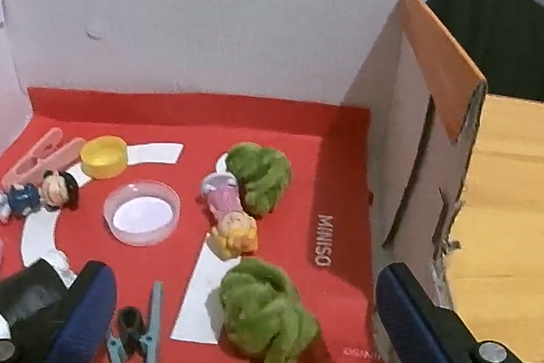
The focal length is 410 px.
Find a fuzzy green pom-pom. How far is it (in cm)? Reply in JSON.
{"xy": [271, 327], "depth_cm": 12.8}
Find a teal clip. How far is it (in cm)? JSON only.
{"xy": [136, 339], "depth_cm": 14.1}
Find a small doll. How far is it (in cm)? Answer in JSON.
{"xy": [59, 190], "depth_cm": 20.6}
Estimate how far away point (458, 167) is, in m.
0.11
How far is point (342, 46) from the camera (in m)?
0.21
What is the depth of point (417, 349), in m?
0.08
